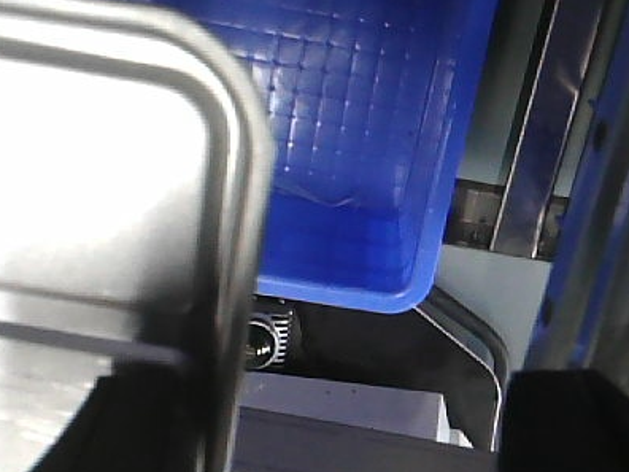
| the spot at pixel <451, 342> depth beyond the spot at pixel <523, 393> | 25.5 inches |
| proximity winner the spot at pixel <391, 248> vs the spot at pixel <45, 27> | the spot at pixel <45, 27> |
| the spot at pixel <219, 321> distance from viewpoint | 4.4 inches |
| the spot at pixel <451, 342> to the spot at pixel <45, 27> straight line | 27.1 inches |
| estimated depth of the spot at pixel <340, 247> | 25.0 inches |
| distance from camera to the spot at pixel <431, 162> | 23.1 inches |
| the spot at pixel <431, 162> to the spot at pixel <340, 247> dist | 4.1 inches |
